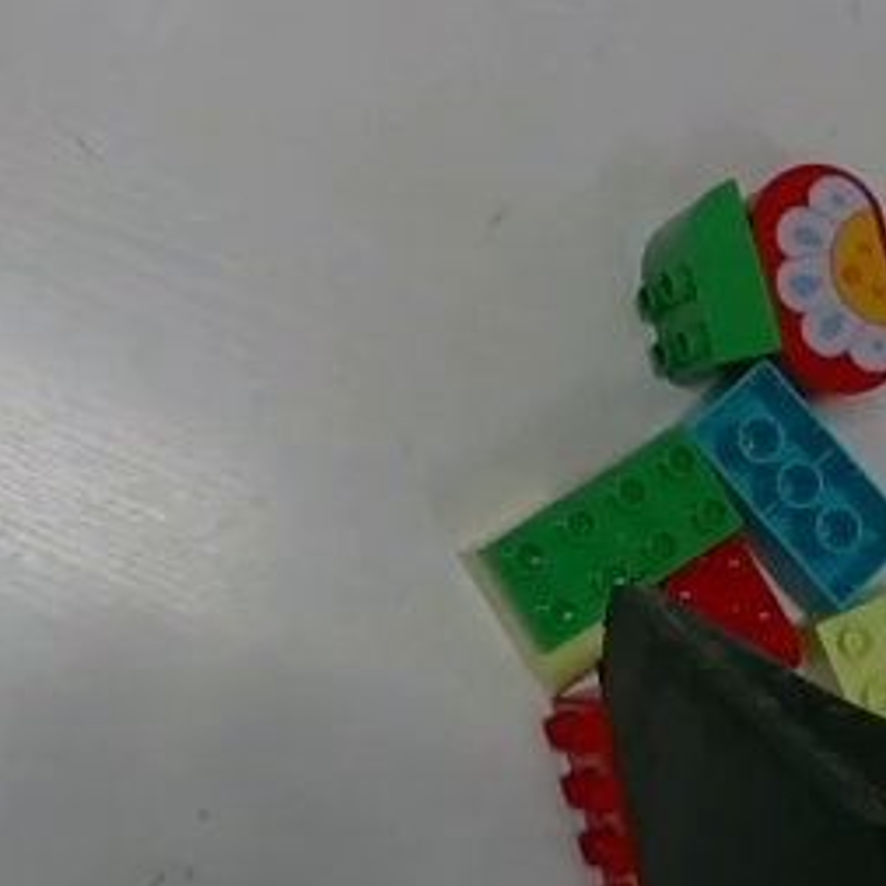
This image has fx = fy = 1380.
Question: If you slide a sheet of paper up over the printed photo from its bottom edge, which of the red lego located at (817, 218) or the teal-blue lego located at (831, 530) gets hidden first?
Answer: The teal-blue lego.

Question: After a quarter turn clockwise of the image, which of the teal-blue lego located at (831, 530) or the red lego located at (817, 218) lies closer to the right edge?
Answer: The red lego.

